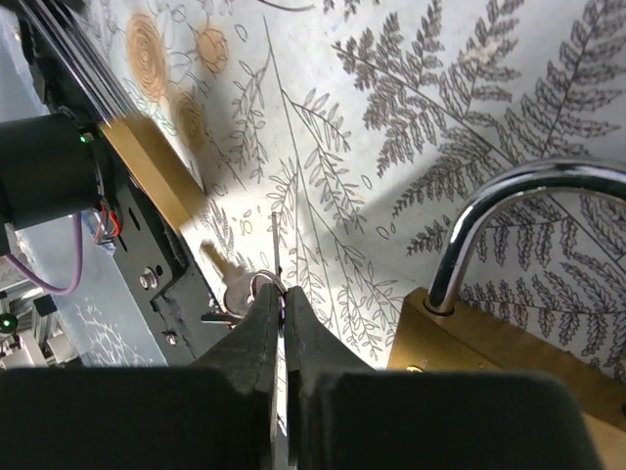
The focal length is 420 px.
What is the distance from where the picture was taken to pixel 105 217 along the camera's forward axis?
27.8 cm

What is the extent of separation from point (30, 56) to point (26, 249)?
0.462 metres

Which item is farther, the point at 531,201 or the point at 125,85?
the point at 125,85

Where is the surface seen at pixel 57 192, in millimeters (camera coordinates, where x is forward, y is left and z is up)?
(238, 150, 25)

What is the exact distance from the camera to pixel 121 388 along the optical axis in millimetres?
32

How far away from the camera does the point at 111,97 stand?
23.9 cm

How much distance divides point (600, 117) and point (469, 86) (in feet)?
0.091

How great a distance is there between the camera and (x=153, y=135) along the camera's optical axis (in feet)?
0.517

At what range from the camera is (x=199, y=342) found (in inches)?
10.49

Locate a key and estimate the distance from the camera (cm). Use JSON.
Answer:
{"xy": [277, 245], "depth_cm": 17.8}

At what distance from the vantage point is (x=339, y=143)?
0.447ft

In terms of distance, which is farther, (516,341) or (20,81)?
(20,81)

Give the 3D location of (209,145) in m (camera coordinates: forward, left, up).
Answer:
(0.187, 0.046, 0.040)

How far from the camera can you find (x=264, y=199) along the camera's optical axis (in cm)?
17.3

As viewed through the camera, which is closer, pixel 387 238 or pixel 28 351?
pixel 387 238

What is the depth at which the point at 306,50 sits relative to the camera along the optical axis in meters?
0.133

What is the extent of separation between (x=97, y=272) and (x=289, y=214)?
0.961 ft
